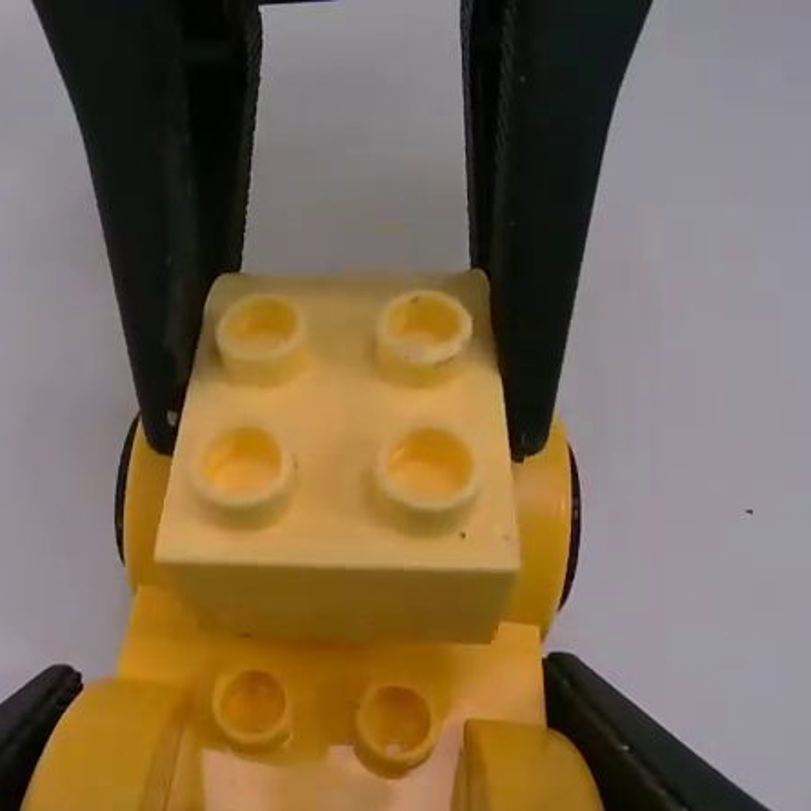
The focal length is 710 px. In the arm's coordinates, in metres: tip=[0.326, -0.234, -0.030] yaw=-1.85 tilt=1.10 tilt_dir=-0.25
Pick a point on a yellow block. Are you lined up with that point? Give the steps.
Yellow block: at (337, 510)
Where the gripper would land if lowered straight down: (306, 700)
Offset right in the picture: about 0.006 m
Offset up in the picture: about 0.008 m
Picture right, in the arm's axes = (cos(yaw), sin(yaw)) = (cos(-1.85), sin(-1.85)) = (-0.276, -0.961)
Picture up, in the arm's axes = (-sin(yaw), cos(yaw)) = (0.961, -0.276)
Move = offset right * picture right + offset up * picture up = 0.006 * (-0.276, -0.961) + 0.008 * (0.961, -0.276) = (0.006, -0.008) m
Target = tip + move = (0.326, -0.234) + (0.006, -0.008) = (0.332, -0.242) m
Distance to move = sqrt(0.006^2 + (-0.008)^2) = 0.010 m
Lined up (within 0.02 m)? 0.010 < 0.02, so yes
